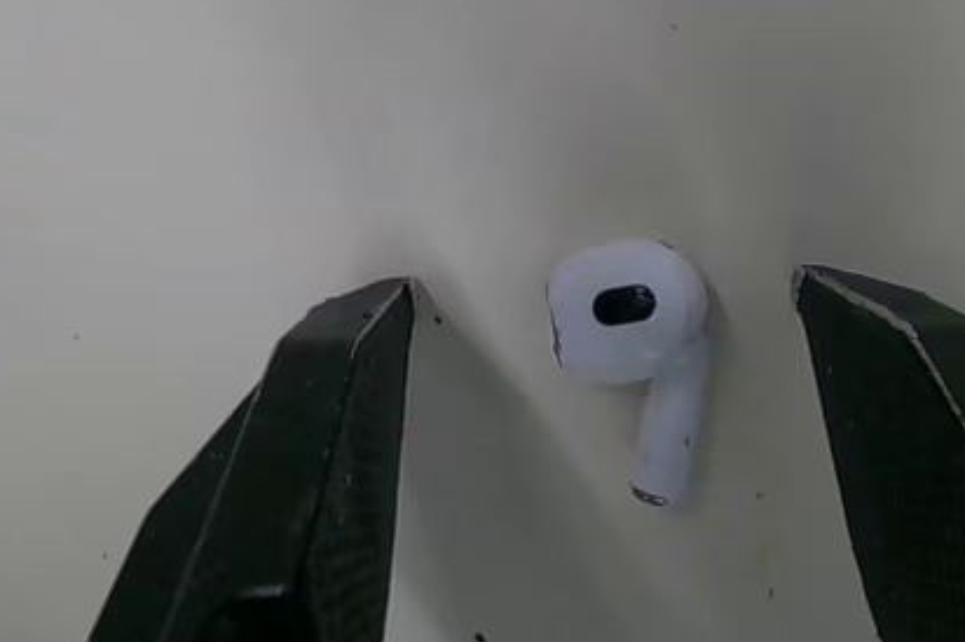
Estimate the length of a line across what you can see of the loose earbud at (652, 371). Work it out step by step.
Physical span ≈ 1.4 cm
Endpoints: (578, 375), (707, 369)
Apparent span = sqrt((707 - 578)^2 + (375 - 369)^2) = 129 px
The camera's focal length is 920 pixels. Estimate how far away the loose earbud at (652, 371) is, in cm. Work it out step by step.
Distance = focal length * physical span / apparent span = 920 * 1.4 / 129 = 10.0 cm
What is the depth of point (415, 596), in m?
0.107
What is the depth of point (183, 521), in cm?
6.6
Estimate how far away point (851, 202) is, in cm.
10.2
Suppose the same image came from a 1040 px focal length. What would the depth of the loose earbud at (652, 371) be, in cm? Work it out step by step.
Distance = focal length * physical span / apparent span = 1040 * 1.4 / 129 = 11.3 cm
